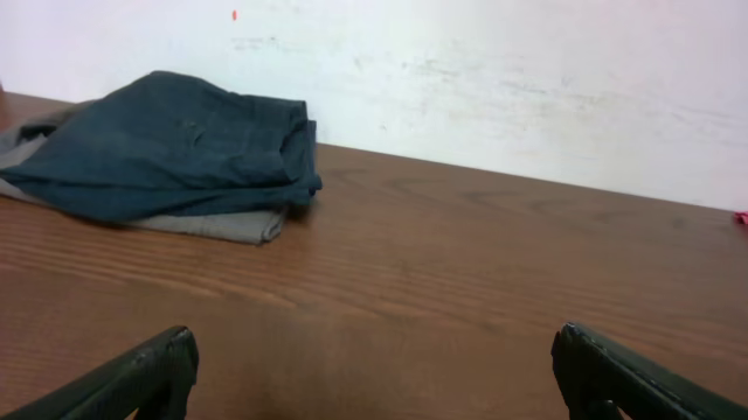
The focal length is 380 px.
The forward distance from the fingertips along the gripper's axis to the navy garment @ (180,147) is thirty-four centimetres.
Horizontally, the navy garment @ (180,147) is offset from the gripper to the left.
